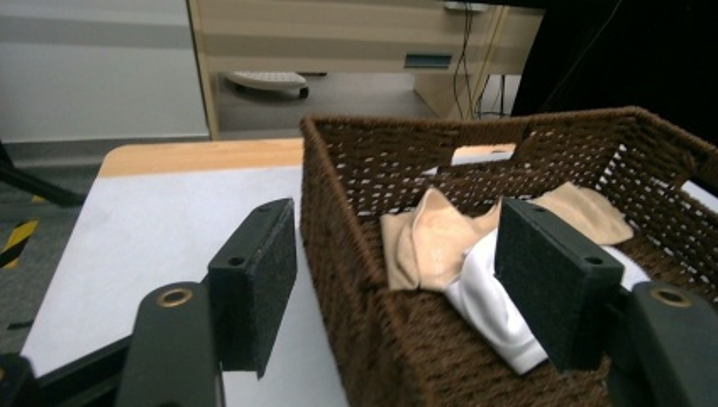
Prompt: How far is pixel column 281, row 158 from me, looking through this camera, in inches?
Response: Close to 18.6 in.

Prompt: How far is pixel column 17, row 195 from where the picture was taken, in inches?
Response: Roughly 48.7 in.

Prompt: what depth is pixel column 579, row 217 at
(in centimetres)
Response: That's 40.0 cm.

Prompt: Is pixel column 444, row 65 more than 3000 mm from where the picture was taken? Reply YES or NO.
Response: NO

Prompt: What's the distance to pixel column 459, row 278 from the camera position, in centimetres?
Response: It's roughly 30.9 cm from the lens.

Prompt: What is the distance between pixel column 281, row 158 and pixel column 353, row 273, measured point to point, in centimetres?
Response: About 30.3 cm.

